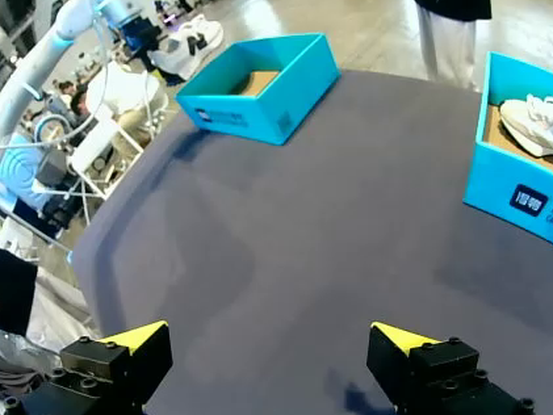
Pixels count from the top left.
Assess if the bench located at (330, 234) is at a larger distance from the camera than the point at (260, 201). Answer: No
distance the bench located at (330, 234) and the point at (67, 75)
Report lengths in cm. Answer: 769.1
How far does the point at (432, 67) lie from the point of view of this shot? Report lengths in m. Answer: 1.088
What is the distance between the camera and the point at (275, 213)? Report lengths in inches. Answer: 21.1
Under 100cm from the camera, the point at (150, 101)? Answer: No
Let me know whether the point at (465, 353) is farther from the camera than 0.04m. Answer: Yes
